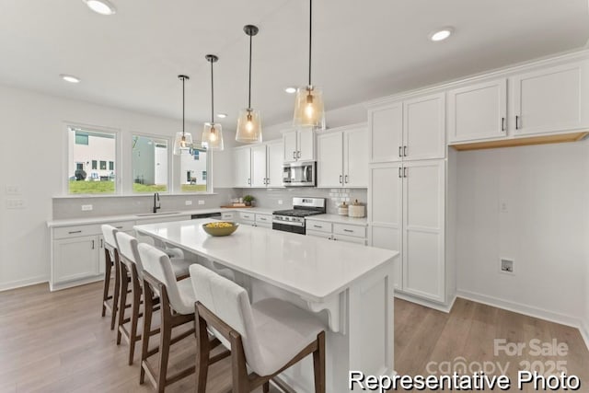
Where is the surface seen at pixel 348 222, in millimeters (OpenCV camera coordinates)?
(716, 343, 3412)

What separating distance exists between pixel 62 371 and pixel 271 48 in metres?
3.11

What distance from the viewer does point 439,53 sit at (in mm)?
2455

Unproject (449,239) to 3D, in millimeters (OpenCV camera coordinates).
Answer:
(1699, 474, 2809)

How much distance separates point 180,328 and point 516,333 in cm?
312

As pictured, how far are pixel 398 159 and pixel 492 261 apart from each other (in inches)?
61.5

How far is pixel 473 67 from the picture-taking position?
2.71 meters

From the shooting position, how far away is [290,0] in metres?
1.78

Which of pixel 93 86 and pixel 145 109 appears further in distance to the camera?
pixel 145 109

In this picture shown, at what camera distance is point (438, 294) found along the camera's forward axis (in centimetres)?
274

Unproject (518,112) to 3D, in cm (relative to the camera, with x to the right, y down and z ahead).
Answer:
(201, -75, 230)

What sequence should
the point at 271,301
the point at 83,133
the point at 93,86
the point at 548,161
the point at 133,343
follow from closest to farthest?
1. the point at 271,301
2. the point at 133,343
3. the point at 548,161
4. the point at 93,86
5. the point at 83,133

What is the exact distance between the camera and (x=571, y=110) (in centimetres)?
209

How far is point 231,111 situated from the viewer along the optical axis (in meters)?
4.35

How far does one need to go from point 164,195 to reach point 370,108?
12.6 feet

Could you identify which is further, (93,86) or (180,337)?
(93,86)

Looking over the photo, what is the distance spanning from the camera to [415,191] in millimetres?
2871

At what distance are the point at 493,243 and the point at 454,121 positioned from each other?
1460 millimetres

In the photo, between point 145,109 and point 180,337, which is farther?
point 145,109

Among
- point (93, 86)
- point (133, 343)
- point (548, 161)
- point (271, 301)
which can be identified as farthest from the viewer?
point (93, 86)

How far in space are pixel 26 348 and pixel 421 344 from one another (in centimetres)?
335

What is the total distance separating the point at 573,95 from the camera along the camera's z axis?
208 centimetres

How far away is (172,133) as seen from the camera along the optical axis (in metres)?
4.85
